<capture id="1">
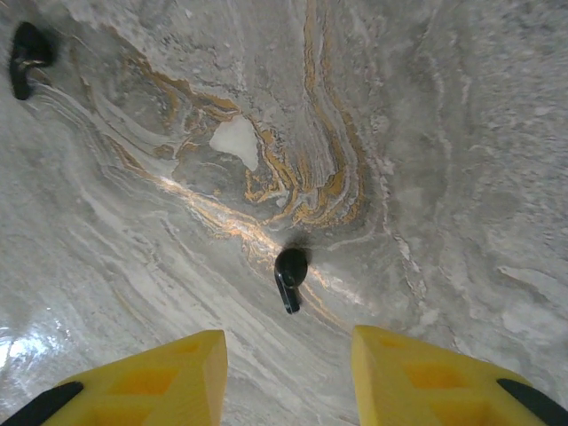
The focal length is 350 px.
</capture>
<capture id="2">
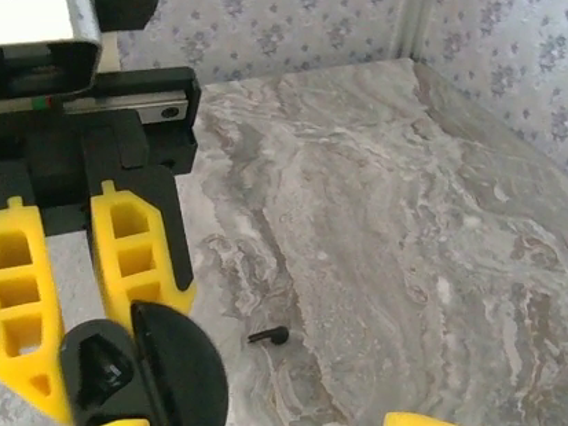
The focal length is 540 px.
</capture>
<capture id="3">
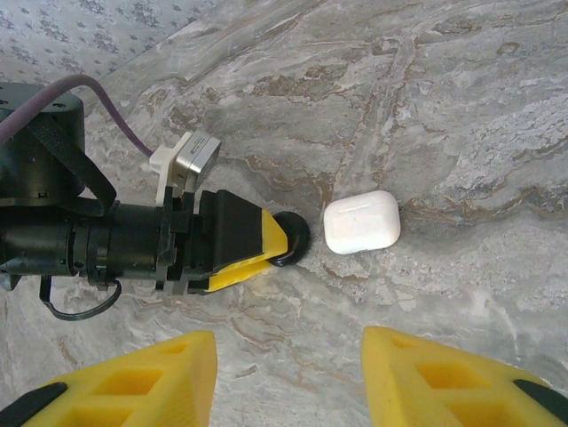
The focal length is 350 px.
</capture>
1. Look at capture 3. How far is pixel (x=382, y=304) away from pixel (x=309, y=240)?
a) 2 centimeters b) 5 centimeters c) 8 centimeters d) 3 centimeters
c) 8 centimeters
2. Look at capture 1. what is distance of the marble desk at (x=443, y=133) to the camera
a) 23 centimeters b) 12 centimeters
b) 12 centimeters
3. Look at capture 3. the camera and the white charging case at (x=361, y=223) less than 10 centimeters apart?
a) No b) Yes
a) No
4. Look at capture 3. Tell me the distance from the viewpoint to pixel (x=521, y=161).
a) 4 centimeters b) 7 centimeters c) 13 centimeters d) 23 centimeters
d) 23 centimeters
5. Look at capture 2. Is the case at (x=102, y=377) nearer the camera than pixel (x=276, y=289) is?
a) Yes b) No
a) Yes
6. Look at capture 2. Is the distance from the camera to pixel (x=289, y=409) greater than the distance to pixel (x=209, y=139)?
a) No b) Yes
a) No
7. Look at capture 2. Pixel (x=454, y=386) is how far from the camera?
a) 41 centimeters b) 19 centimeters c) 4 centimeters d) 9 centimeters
a) 41 centimeters
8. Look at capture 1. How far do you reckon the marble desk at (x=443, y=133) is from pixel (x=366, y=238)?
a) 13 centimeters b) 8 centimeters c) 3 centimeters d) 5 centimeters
d) 5 centimeters
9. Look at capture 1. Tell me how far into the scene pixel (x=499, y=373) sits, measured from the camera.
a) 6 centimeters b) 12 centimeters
a) 6 centimeters
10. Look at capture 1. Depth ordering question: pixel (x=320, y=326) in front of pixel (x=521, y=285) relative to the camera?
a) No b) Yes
a) No
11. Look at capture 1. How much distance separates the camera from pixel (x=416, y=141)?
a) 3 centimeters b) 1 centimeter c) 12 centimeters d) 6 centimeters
c) 12 centimeters
